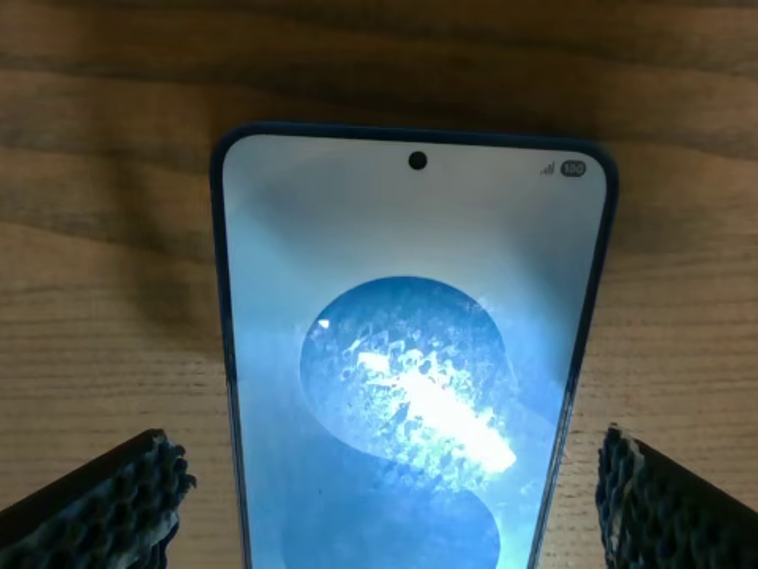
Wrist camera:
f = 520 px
State the lateral offset of the phone near (x=411, y=239) with respect to the gripper tips. Measure in m.

0.004 m right.

how far till the fingertips are even with the phone near (x=411, y=239)
Measure in m.

0.023 m.

